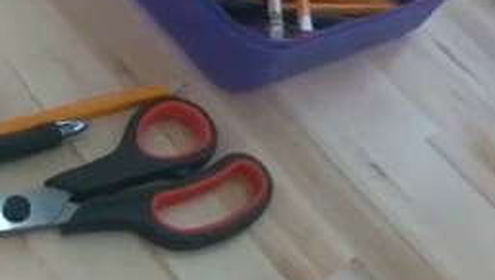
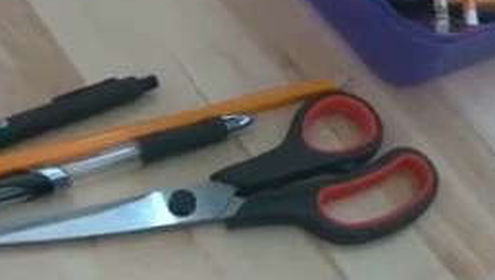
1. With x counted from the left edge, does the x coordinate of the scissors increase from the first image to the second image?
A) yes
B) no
A) yes
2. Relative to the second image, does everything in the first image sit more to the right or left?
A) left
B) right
A) left
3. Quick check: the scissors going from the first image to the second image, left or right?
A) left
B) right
B) right
